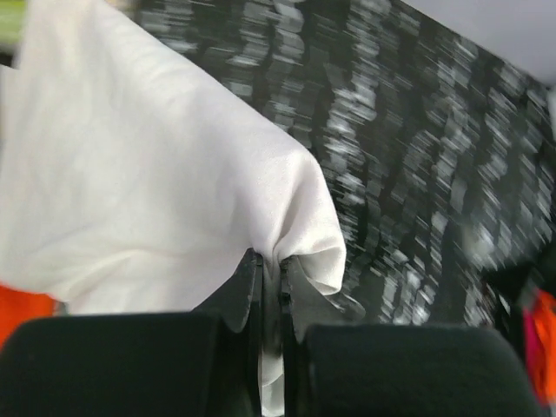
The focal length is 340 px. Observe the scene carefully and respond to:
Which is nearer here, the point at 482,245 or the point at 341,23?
the point at 341,23

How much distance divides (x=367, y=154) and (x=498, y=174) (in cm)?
30.6

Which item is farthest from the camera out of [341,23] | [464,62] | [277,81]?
[464,62]

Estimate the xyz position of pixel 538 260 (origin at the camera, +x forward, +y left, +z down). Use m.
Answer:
(0.387, -0.299, 0.056)

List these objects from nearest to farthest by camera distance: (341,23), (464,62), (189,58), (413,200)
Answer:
(189,58), (341,23), (413,200), (464,62)

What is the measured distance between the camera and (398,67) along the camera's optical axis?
546 millimetres

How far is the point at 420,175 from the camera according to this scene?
56.2 centimetres

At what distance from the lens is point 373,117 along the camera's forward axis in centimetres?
52.6

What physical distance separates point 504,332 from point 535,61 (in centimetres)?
52.2

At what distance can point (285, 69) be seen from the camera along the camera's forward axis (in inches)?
18.44

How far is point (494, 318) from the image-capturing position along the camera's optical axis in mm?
632

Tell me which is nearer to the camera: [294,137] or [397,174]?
[294,137]

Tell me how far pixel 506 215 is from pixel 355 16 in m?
0.46

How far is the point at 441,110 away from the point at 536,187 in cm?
29.1

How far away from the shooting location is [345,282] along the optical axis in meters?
0.50

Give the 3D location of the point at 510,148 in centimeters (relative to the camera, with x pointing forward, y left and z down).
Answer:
(65.3, -45.0, -12.4)

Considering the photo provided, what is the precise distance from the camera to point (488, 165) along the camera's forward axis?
62.8 cm

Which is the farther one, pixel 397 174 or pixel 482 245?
pixel 482 245

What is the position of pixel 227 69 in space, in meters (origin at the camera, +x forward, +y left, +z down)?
(0.436, 0.067, -0.183)

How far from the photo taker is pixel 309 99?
483 mm

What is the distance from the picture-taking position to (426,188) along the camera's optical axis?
1.860 feet

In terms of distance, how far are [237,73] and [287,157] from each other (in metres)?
0.27

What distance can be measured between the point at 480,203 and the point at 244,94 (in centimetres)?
47.3
